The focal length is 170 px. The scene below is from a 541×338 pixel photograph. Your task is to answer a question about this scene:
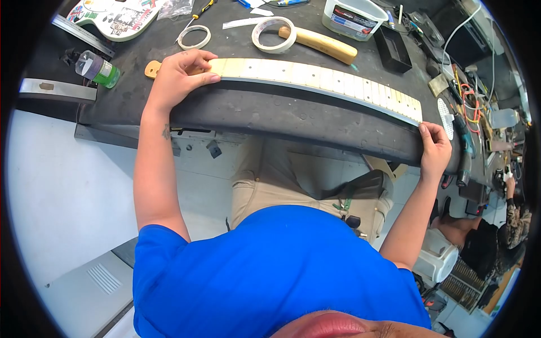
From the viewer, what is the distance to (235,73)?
27.6 centimetres

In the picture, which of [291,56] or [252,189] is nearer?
[291,56]

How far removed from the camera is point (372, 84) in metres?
0.275

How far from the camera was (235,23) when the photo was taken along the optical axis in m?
0.300

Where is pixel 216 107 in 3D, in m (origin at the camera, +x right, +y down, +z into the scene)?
(-0.109, -0.115, 0.303)

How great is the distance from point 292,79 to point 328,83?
0.065 m

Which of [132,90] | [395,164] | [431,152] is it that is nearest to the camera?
[431,152]

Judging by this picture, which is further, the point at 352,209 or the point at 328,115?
the point at 352,209

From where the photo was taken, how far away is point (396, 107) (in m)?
0.274

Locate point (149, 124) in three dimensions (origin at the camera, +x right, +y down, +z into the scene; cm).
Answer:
(-21.5, -7.6, 23.5)

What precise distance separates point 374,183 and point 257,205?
0.415 m

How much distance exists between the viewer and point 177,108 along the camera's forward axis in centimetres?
30.8

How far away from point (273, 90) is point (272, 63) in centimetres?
5.2

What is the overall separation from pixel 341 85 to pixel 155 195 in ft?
1.279

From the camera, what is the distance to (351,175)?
1.046m

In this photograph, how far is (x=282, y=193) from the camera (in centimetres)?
50.2

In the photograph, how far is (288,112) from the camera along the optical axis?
306 millimetres

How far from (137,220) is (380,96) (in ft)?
1.809

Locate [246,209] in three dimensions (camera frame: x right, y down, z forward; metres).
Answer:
(-0.081, 0.124, 0.499)

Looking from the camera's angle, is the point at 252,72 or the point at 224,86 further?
the point at 224,86

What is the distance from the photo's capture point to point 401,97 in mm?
275

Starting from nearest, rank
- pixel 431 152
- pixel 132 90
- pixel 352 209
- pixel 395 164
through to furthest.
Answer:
pixel 431 152
pixel 132 90
pixel 352 209
pixel 395 164

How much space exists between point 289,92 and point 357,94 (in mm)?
130
